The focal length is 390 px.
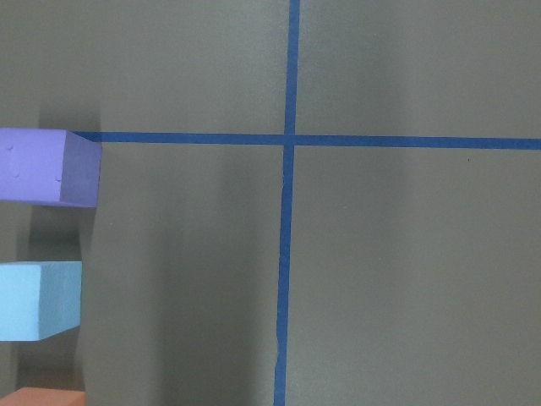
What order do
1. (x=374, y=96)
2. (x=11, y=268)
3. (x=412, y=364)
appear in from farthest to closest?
1. (x=374, y=96)
2. (x=412, y=364)
3. (x=11, y=268)

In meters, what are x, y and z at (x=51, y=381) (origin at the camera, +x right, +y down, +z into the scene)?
(-0.204, 0.167, 0.362)

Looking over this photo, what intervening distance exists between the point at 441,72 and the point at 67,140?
34.0 cm

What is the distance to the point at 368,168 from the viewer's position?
0.362 metres

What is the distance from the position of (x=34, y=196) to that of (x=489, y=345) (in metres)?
0.407

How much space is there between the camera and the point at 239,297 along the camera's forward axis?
0.358 metres

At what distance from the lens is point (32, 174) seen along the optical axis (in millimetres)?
319

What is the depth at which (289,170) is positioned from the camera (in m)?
0.367

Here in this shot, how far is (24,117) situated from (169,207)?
174 mm

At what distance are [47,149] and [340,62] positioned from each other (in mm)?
271

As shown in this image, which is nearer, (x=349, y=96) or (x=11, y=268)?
(x=11, y=268)

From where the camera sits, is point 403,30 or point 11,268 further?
point 403,30

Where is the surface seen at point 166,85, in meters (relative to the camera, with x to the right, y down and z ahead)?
(-0.102, -0.114, 0.382)

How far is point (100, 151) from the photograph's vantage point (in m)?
0.376

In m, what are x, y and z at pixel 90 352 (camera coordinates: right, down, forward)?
(-0.168, 0.140, 0.362)

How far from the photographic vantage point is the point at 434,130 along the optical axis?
1.186 feet

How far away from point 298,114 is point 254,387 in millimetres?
254

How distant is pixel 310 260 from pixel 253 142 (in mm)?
124

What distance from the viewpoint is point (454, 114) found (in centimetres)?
36.2

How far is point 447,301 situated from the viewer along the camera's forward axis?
0.347 m

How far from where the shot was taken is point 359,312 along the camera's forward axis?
35.0 centimetres

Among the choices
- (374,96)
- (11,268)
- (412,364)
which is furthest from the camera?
(374,96)

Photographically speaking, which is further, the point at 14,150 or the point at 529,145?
the point at 529,145
